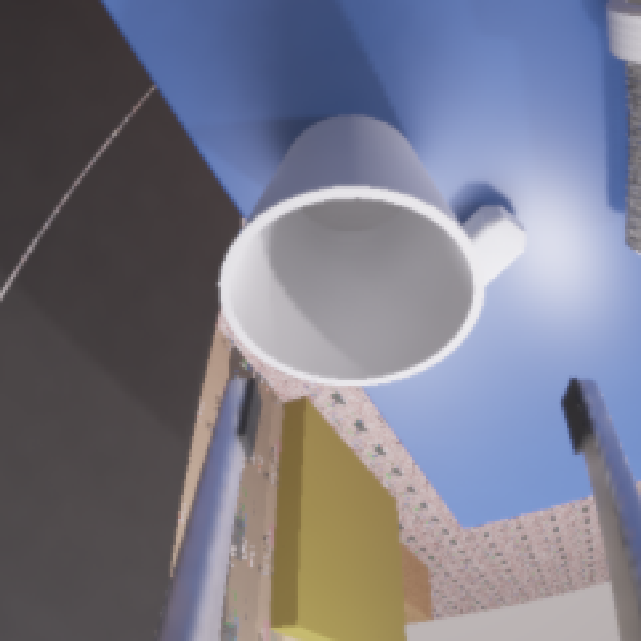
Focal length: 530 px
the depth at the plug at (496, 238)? Estimated at 21 centimeters.
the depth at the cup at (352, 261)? Estimated at 21 centimeters.
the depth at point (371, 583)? Estimated at 169 centimeters.
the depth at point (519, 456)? Estimated at 36 centimeters.
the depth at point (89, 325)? Estimated at 60 centimeters.
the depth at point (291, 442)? Estimated at 161 centimeters.
